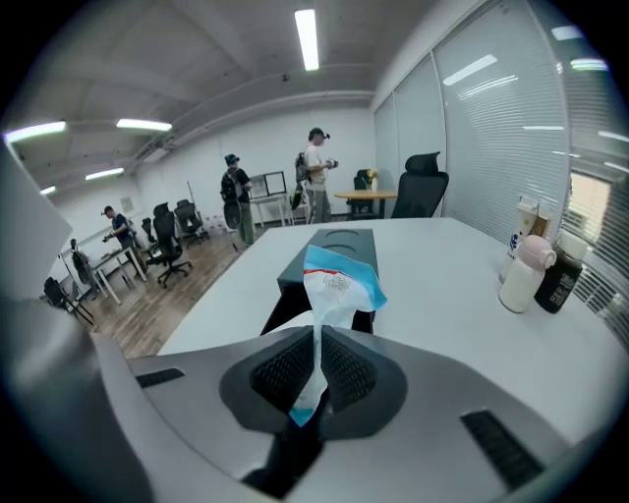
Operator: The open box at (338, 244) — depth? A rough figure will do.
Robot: About 0.31 meters
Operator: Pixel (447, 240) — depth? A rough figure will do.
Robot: About 0.41 meters
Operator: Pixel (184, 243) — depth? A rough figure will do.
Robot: About 3.15 meters
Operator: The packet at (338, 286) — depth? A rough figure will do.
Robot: About 0.12 meters
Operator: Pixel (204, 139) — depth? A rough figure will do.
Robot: About 2.74 meters
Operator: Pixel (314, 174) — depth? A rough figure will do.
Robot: About 1.84 meters
